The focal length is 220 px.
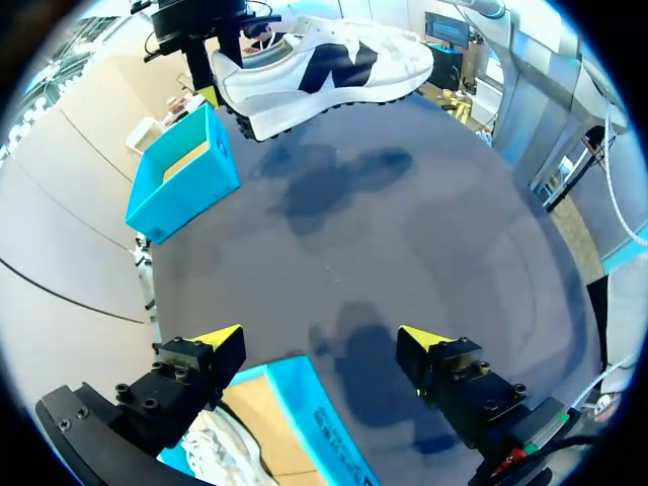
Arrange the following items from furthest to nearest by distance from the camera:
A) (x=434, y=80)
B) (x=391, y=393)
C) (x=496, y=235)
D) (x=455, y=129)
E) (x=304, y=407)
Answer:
(x=434, y=80) > (x=455, y=129) > (x=496, y=235) > (x=391, y=393) > (x=304, y=407)

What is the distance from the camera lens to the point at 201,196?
451 mm

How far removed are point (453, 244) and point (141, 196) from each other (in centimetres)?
79.4

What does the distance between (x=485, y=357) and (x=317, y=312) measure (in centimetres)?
30.6

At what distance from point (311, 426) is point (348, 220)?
0.336 metres

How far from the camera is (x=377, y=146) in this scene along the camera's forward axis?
1.503ft

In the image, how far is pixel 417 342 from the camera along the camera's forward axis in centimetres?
8.7

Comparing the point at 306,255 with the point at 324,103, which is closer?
the point at 324,103

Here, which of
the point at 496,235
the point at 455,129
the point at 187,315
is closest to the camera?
the point at 496,235

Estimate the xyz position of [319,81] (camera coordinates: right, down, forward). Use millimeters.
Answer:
(-3, -176, 177)

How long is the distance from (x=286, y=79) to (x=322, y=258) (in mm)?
284

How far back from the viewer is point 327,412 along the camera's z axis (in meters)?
0.237

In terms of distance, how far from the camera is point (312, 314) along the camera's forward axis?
13.33 inches

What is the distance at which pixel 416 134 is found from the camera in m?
0.454

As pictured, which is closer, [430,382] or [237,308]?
[430,382]

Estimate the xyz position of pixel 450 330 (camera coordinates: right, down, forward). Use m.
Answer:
(0.205, 0.132, 0.281)

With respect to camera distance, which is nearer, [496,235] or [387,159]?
[496,235]

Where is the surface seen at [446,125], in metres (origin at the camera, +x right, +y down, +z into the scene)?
(0.348, -0.345, 0.454)

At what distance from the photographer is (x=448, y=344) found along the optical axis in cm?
7.5

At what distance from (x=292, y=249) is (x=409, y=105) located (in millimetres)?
557

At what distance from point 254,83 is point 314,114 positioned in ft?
0.263

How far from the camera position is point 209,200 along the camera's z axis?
47.3 centimetres

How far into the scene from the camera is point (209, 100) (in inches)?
7.00
